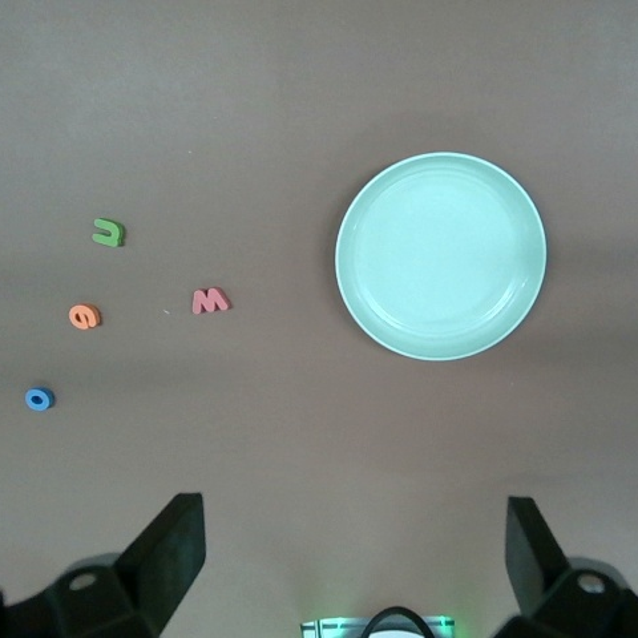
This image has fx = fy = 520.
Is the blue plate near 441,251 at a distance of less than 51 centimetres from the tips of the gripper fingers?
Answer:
Yes.
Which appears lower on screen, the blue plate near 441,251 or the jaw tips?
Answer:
The jaw tips.
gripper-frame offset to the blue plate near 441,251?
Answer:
6.1 centimetres to the right, 8.7 centimetres up, 34.9 centimetres forward.
